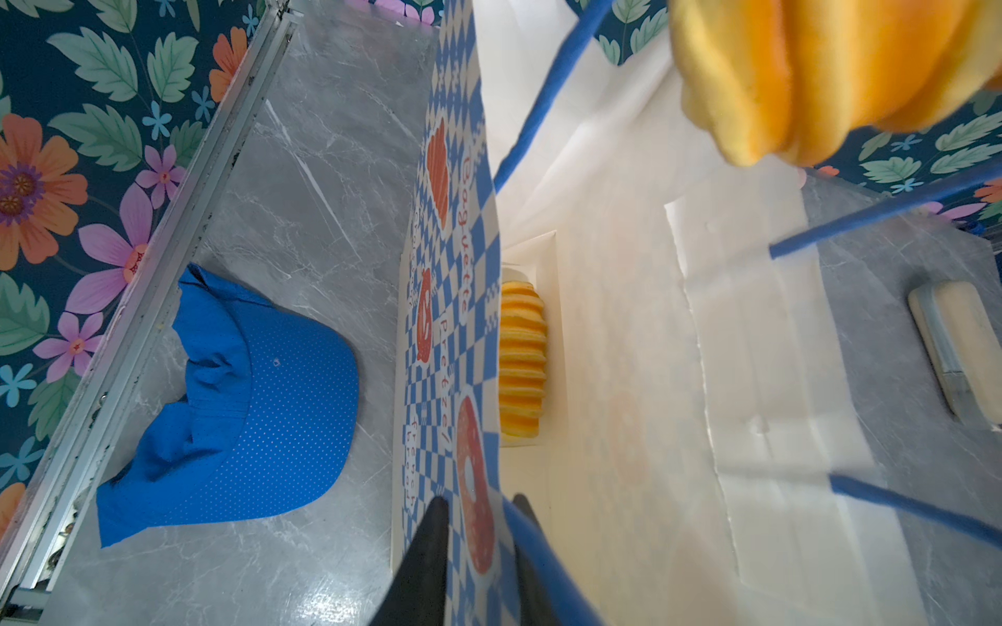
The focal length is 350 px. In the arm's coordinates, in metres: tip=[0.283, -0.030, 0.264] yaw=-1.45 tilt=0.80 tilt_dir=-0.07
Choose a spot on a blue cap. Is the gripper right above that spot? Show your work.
Blue cap: at (241, 453)
Where the gripper would land: (478, 519)
Offset right in the image: about -0.145 m
Offset up in the image: about 0.012 m
Image right, in the arm's axes = (cos(yaw), sin(yaw)) = (cos(-1.45), sin(-1.45)) = (0.121, -0.993)
Image up, in the arm's axes = (-sin(yaw), cos(yaw)) = (0.993, 0.121)
Move = offset right * image right + offset up * image up = -0.145 * (0.121, -0.993) + 0.012 * (0.993, 0.121) = (-0.006, 0.145) m
Target = tip + move = (0.283, -0.030) + (-0.006, 0.145) = (0.277, 0.115) m
Length of the move = sqrt((-0.006)^2 + 0.145^2) = 0.145 m
Lined up (within 0.02 m)? 0.145 >= 0.02, so no
